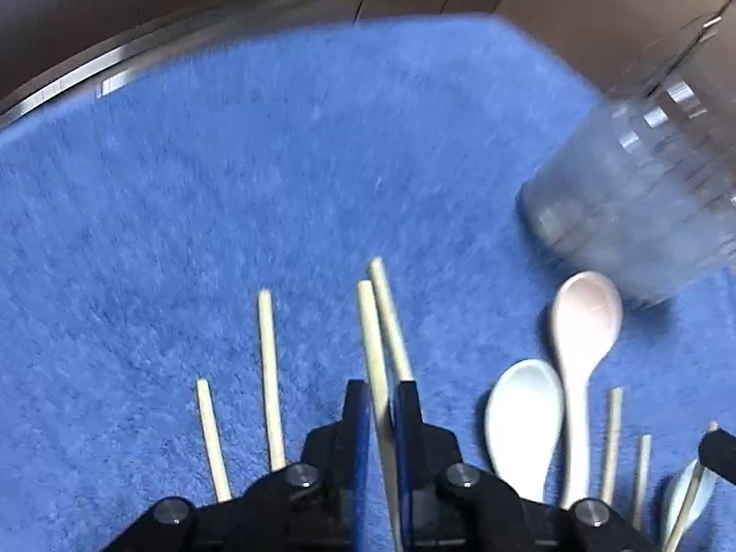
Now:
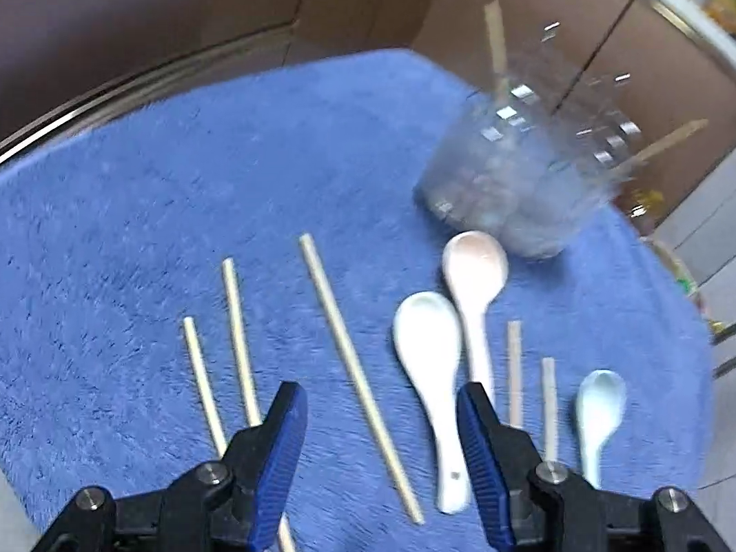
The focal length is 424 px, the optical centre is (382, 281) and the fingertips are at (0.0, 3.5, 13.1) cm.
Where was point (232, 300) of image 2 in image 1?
[267, 353]
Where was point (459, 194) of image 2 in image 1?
[577, 219]
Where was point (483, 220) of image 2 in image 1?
[599, 255]
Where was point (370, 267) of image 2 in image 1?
[457, 309]
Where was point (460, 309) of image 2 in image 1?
[564, 377]
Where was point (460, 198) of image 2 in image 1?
[577, 224]
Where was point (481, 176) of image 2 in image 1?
[611, 202]
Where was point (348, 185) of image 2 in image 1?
[434, 188]
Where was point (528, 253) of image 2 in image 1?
[639, 298]
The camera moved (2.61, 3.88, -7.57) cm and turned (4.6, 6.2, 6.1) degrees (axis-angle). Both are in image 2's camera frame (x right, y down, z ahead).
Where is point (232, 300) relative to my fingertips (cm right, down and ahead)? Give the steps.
Match in image 1: (267, 353)
Lens distortion: small
With the camera's turn undone = (267, 353) rotated by (-4.6, -6.2, -6.1) degrees = (224, 407)
Parallax in y = 407 - 300 = 107 px
Pixels from centre = 407 - 281 = 126 px
Depth = (focal length * move down - pixels from centre * move ahead) / parallax = (424 * 3.88 - 126 * (-7.57)) / 107 = (1645.12 - (-953.82)) / 107 = 2598.94 / 107 = 24.3 cm
Right of the camera ≈ -9.0 cm
Down from the camera ≈ 1.2 cm
Offset = (right, down, depth) - fingertips = (-9.0, 1.2, 24.3) - (0.0, 3.5, 13.1) = (-9.0, -2.3, 11.2) cm
If I closed now, would that point be between the fingertips? no
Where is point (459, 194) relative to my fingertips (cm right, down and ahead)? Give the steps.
Match in image 1: (577, 219)
Lens distortion: too large to triangulate
Depth by eye ≈ 32.0 cm
Right of the camera ≈ 6.0 cm
Down from the camera ≈ -6.7 cm
Offset = (right, down, depth) - fingertips = (6.0, -6.7, 32.0) - (0.0, 3.5, 13.1) = (6.0, -10.2, 18.9) cm
If I closed now, would that point be between the fingertips? no
